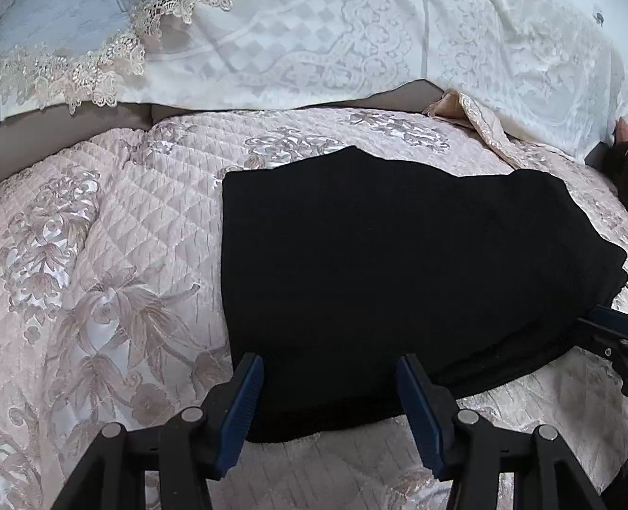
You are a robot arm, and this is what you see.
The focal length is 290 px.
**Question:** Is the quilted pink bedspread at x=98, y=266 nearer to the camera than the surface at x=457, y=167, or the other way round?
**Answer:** The quilted pink bedspread at x=98, y=266

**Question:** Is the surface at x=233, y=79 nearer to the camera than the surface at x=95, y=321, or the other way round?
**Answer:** The surface at x=95, y=321

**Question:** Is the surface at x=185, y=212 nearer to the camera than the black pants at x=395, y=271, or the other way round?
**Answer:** The black pants at x=395, y=271

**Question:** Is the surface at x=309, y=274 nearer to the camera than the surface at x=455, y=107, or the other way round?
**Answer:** The surface at x=309, y=274

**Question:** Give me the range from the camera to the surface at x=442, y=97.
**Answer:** 44.0 centimeters

